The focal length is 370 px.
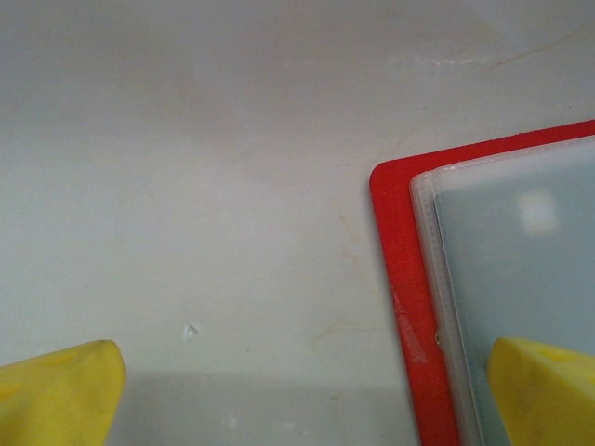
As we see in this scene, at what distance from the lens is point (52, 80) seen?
12.8cm

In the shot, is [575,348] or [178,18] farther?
[178,18]

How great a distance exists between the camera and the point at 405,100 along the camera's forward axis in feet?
0.371

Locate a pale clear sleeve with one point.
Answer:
(521, 279)

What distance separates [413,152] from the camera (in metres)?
0.112

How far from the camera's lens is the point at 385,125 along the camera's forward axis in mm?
113

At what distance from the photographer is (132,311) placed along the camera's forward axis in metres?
0.120

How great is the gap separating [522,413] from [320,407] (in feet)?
0.180

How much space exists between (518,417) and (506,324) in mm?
30

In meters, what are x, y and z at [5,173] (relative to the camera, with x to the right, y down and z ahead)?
(-0.104, -0.017, 0.128)

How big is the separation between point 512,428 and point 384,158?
77 millimetres

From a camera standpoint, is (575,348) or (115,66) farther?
(115,66)

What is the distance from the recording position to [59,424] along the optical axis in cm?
7.2

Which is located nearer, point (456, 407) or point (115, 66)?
point (456, 407)

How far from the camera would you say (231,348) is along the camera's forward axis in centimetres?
11.5

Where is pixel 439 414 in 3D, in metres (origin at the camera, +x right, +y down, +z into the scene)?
(0.041, 0.056, 0.105)

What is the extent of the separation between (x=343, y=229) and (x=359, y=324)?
30 mm

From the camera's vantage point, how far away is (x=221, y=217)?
0.387 feet
